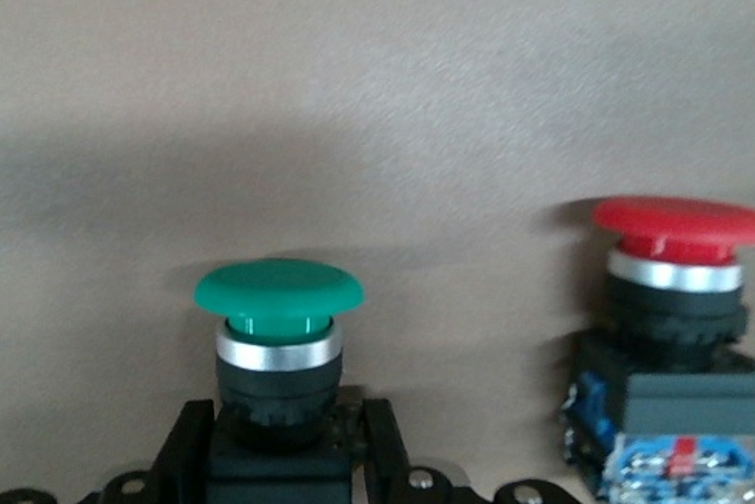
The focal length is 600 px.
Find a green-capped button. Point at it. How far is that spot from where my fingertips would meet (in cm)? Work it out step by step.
Where the fingertips would meet: pixel (287, 430), depth ≈ 16.4 cm
Green-capped button: pixel (278, 302), depth ≈ 12.5 cm
Ahead = object depth - fingertip depth = 12.5 - 16.4 = -3.9 cm
Right of the fingertips ≈ 0.1 cm
Down from the fingertips ≈ -4.1 cm
Distance = sqrt(ahead^2 + right^2 + down^2) = sqrt((-3.9)^2 + 0.1^2 + (-4.1)^2) = 5.7 cm
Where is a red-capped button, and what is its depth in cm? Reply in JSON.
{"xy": [664, 227], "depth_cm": 13.4}
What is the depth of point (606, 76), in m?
0.158
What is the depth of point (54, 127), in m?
0.156
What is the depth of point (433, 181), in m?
0.159
